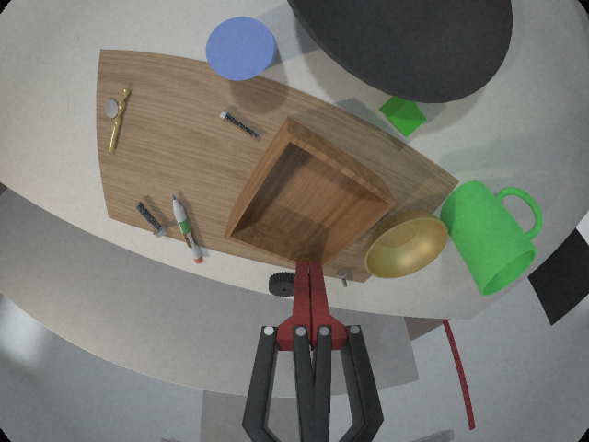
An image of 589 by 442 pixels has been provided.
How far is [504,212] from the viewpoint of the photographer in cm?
16.4

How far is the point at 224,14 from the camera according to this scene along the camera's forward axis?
106 millimetres

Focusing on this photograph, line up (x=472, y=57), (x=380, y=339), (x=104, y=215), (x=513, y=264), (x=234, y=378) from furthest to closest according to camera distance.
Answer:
(x=380, y=339)
(x=234, y=378)
(x=104, y=215)
(x=513, y=264)
(x=472, y=57)

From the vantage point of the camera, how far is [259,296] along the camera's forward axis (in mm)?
685

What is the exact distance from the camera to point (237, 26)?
9.0cm

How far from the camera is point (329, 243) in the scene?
240 mm

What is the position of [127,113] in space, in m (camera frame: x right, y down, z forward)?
(-0.152, -0.098, 0.148)

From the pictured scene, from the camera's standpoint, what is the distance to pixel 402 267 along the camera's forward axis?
10.66 inches

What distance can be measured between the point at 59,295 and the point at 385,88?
771 millimetres

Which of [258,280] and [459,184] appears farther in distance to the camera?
[258,280]

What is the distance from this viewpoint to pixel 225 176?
202mm

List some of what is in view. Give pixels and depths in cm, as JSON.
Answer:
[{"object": "bolt", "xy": [237, 123], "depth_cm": 16.3}, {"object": "tray", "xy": [306, 199], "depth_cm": 22.0}, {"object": "bowl", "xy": [404, 244], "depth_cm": 27.2}, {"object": "cube", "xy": [402, 115], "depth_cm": 14.2}, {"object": "cylinder", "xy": [240, 48], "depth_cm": 10.0}, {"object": "marker", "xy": [186, 230], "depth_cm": 23.4}]

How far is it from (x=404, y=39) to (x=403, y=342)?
105.4 cm

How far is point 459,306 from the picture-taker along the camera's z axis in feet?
1.590

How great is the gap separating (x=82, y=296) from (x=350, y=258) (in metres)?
0.664

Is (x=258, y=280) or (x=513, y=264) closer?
(x=513, y=264)

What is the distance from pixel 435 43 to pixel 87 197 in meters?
0.409

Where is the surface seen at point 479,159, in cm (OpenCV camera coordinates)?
(21.2, -7.0, 18.8)
